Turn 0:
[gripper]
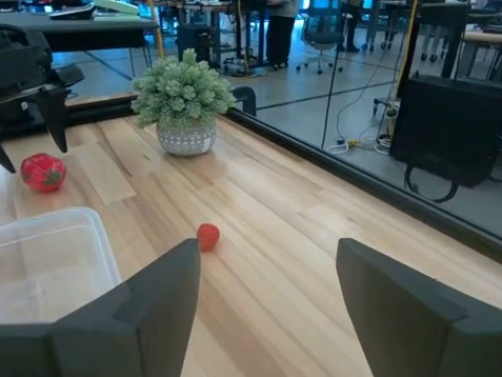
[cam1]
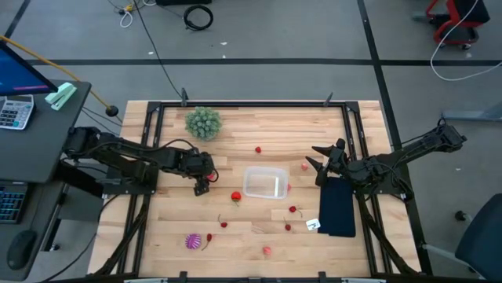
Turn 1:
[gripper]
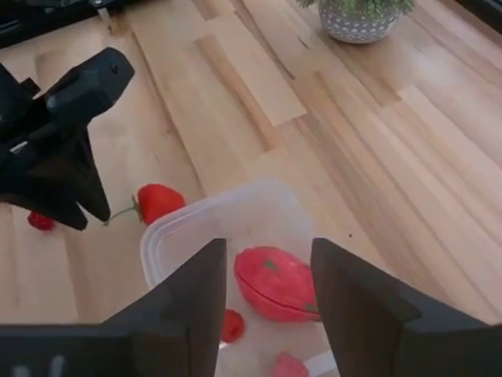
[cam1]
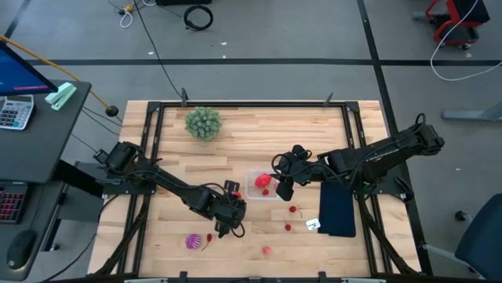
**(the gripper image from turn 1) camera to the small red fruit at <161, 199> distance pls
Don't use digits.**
One foot

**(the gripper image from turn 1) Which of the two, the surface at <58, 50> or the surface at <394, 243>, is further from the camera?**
The surface at <58, 50>

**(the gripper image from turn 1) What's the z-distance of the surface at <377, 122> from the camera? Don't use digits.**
One foot

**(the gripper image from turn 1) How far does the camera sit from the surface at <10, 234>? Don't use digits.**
One foot

